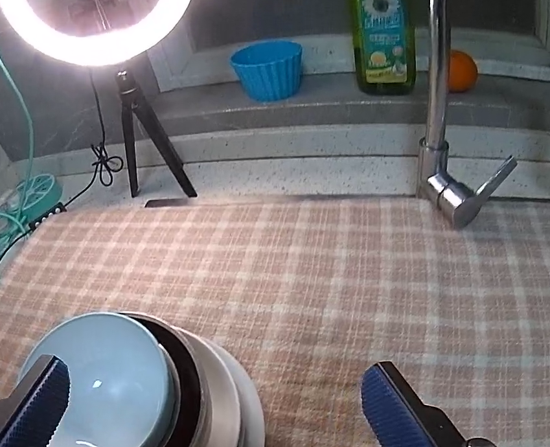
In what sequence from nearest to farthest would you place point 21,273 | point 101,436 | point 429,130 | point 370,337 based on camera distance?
point 101,436 → point 370,337 → point 429,130 → point 21,273

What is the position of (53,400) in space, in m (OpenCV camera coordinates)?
(-0.062, 0.050, 0.093)

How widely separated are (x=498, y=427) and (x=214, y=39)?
0.68 meters

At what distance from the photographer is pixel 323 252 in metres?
0.42

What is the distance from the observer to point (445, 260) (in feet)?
1.28

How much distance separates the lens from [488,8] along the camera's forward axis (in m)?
0.56

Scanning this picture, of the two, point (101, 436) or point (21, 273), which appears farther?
point (21, 273)

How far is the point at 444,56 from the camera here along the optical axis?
34.4cm

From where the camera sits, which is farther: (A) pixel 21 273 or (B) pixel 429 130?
(A) pixel 21 273

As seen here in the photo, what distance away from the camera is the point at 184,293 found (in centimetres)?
40.8

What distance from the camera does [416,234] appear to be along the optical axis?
0.42m

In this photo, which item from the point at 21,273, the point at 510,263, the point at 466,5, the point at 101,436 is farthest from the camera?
the point at 466,5

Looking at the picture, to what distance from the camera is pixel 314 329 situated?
355mm

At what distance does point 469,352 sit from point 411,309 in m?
0.07

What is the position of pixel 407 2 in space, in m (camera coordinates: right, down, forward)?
(0.187, -0.295, 0.458)

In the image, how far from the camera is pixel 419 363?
31.4cm

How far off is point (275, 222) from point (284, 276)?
0.285ft

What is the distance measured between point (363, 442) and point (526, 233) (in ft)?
0.98

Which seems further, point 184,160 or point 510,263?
point 184,160

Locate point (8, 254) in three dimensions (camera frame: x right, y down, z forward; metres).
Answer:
(-0.444, 0.047, 0.564)

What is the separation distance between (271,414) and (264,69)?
17.56 inches

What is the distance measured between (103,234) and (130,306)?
0.492ft

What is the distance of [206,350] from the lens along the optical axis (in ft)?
0.96
